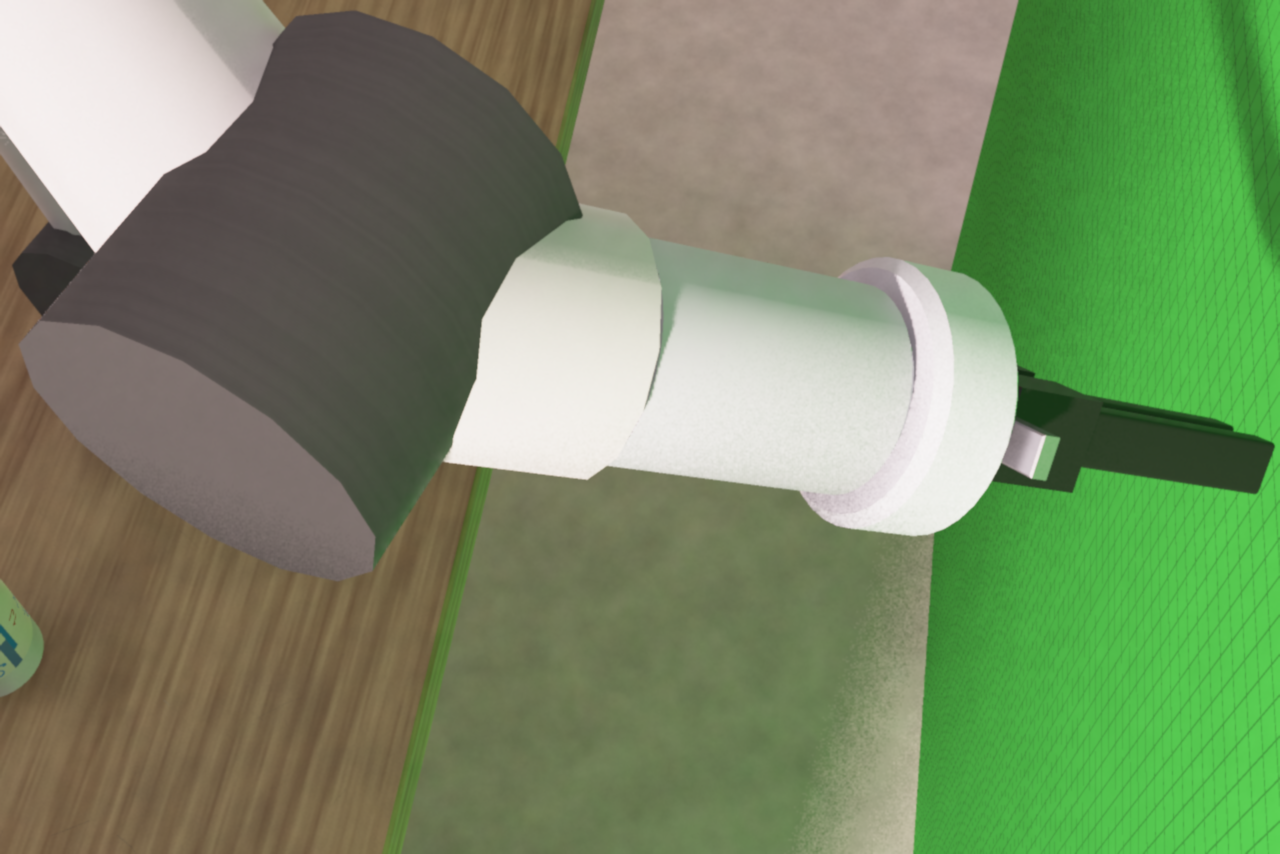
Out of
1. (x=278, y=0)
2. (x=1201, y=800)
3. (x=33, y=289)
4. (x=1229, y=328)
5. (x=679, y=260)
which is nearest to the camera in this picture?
(x=679, y=260)

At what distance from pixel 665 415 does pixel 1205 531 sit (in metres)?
0.375

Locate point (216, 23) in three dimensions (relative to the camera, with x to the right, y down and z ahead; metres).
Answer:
(-0.092, -0.088, 0.341)

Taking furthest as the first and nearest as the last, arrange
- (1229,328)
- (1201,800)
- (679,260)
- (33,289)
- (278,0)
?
(278,0), (33,289), (1229,328), (1201,800), (679,260)

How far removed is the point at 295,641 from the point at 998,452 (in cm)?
41.7

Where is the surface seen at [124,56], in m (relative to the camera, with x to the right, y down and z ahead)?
(-0.109, -0.078, 0.332)

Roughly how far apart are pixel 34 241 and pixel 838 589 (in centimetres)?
120.2

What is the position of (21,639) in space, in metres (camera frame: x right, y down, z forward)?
(-0.275, 0.095, 0.699)

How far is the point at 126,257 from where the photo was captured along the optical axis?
309 millimetres

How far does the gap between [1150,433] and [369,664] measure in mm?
391

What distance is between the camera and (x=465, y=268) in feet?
1.073

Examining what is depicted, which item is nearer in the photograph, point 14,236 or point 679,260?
point 679,260

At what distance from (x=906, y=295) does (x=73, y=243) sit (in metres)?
0.413

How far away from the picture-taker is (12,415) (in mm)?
791

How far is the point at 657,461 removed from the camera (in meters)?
0.381

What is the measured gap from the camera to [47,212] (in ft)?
2.212

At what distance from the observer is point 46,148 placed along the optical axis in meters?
0.342

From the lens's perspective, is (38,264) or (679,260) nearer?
(679,260)

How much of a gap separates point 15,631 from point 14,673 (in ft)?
0.079

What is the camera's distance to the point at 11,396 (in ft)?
2.617

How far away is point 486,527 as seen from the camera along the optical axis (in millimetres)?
1800

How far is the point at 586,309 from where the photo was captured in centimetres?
34.8

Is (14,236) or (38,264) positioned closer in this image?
(38,264)
